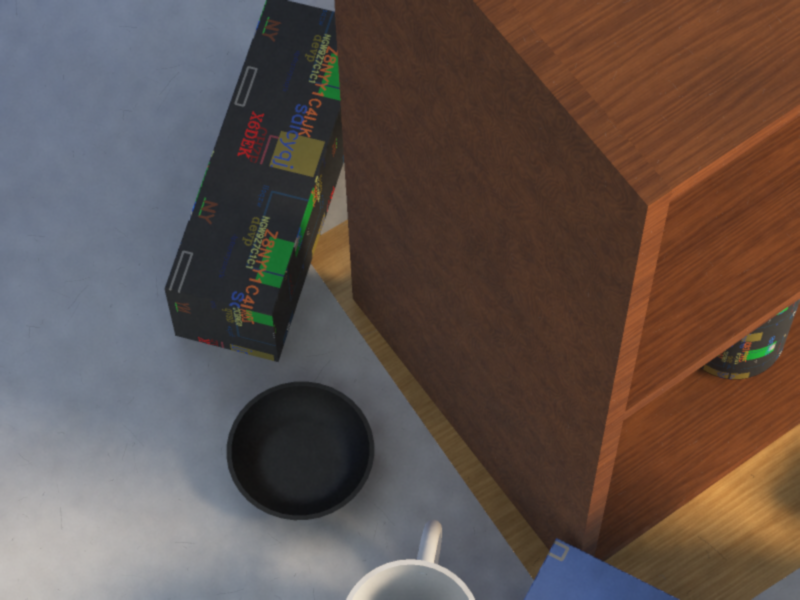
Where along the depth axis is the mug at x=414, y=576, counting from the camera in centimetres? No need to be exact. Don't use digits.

One hundred thirty-seven centimetres

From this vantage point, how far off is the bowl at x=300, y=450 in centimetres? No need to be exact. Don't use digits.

One hundred forty-seven centimetres

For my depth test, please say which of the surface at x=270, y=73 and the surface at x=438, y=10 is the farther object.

The surface at x=270, y=73

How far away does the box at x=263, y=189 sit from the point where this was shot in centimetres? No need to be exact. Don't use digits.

One hundred forty-seven centimetres

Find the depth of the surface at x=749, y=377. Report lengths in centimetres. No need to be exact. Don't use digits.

One hundred forty-eight centimetres

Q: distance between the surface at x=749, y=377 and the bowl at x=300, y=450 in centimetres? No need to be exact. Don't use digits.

Twenty-eight centimetres

